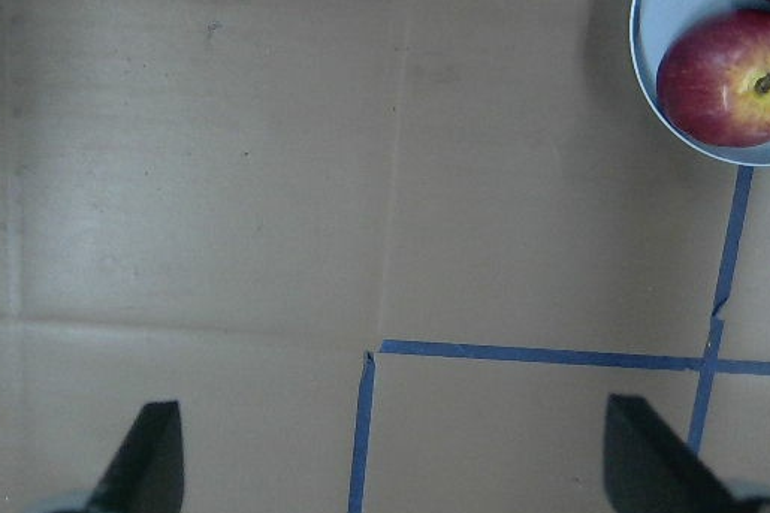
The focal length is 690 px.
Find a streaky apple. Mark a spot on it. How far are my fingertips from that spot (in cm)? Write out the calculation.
Where the fingertips would meet: pixel (389, 416), depth ≈ 16.0 cm
Streaky apple: pixel (734, 78), depth ≈ 37.6 cm
Forward = object depth - fingertip depth = 37.6 - 16.0 = 21.6 cm
Right of the fingertips ≈ 20.4 cm
Down from the fingertips ≈ -10.6 cm
Distance = sqrt(forward^2 + right^2 + down^2) = sqrt(21.6^2 + 20.4^2 + (-10.6)^2) = 31.5 cm
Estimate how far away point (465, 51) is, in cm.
44.1
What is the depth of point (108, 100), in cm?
44.5
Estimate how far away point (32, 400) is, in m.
0.485
